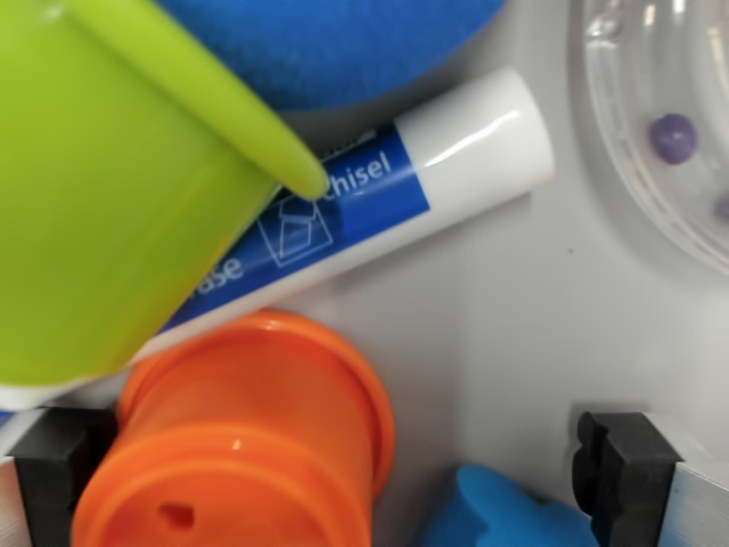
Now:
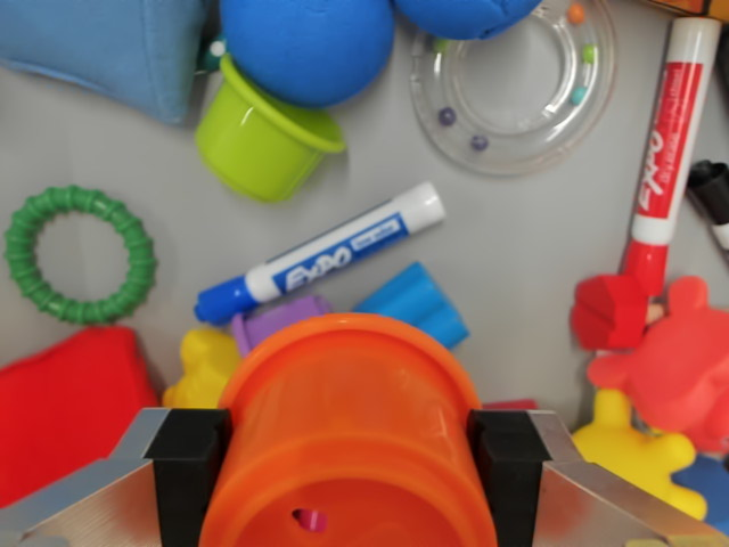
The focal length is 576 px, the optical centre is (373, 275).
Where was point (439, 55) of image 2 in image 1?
out of view
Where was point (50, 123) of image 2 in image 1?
out of view
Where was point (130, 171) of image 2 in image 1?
out of view
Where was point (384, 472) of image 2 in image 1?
moved
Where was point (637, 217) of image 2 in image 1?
out of view
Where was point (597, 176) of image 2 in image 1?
out of view
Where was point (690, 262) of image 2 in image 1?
out of view
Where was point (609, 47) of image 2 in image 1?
out of view
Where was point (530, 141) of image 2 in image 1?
out of view
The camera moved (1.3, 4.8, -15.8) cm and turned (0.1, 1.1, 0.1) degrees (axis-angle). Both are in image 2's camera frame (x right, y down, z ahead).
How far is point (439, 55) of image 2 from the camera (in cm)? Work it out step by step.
Same point in image 1: out of view, so can't triangulate
Depth by eye ≈ 24.1 cm
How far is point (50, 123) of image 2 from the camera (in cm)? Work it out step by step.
Same point in image 1: out of view, so can't triangulate
Depth by eye ≈ 24.9 cm
